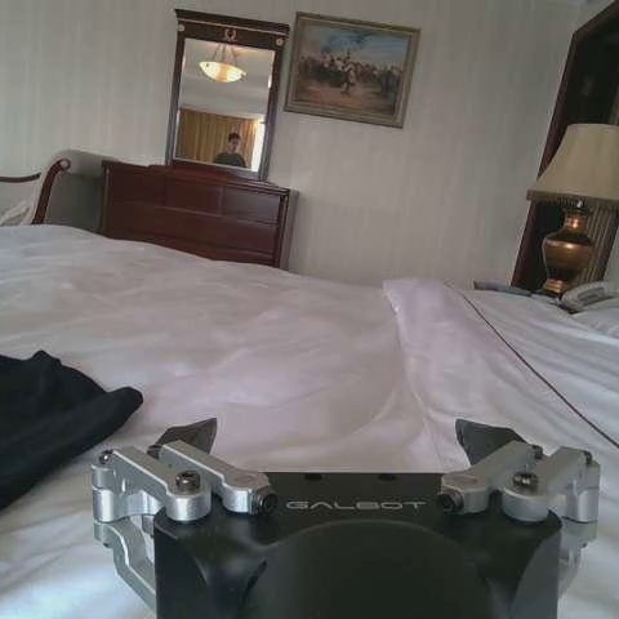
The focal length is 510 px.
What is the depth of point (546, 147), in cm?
325.7
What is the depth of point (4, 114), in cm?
350.6
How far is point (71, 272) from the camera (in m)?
1.029
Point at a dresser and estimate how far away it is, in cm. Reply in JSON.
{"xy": [218, 216], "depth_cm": 307.8}
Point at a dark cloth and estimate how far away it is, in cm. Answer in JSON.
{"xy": [235, 160], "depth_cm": 344.6}
